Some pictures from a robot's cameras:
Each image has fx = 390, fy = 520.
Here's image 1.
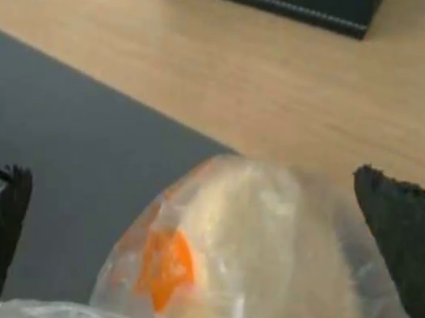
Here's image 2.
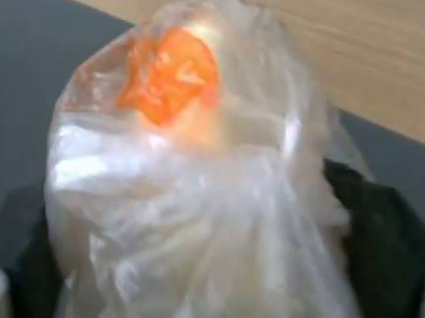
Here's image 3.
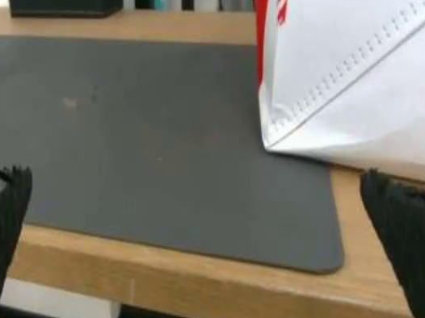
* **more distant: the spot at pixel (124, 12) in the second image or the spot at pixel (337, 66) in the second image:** The spot at pixel (124, 12) in the second image.
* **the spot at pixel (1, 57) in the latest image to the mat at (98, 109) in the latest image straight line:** 24.4 centimetres.
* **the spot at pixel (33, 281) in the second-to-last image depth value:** 8.5 centimetres.
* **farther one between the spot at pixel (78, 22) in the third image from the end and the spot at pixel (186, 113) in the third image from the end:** The spot at pixel (78, 22) in the third image from the end.
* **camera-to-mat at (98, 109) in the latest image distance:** 35.9 centimetres.
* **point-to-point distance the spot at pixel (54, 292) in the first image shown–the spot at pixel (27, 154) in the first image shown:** 8.6 centimetres.
